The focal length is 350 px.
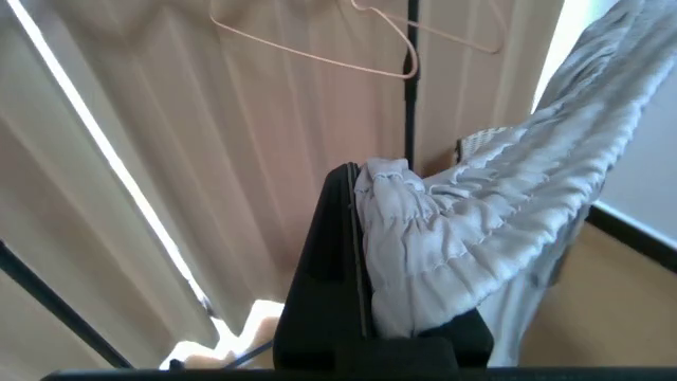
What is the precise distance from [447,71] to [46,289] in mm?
1044

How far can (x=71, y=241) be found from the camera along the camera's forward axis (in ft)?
2.414

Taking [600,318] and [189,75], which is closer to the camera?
[189,75]

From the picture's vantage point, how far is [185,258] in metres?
0.862

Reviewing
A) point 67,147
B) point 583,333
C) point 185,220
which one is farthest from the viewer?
point 583,333

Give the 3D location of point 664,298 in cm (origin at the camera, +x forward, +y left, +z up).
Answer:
(104.5, -102.3, -34.6)

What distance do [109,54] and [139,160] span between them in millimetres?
192

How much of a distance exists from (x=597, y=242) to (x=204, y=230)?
51.79 inches

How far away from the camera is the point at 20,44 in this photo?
0.508 metres

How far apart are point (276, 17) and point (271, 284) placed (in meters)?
0.757

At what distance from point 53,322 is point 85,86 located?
0.600 metres

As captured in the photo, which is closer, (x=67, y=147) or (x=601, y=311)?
(x=67, y=147)

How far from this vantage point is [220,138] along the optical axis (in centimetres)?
73.7

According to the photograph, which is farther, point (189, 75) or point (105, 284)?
point (105, 284)

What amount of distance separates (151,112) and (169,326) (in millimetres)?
654

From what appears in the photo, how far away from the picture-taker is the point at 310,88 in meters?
0.815

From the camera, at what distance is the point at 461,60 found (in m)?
1.019

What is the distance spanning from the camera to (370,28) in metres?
0.812

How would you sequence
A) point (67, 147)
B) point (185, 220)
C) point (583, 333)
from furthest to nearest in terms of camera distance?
point (583, 333)
point (185, 220)
point (67, 147)

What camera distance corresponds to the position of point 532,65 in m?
1.210

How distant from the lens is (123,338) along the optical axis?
0.908 meters

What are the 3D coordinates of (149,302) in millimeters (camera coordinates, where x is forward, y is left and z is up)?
(935, 490, -312)

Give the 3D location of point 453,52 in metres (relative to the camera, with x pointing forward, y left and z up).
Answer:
(0.984, -0.347, 0.382)
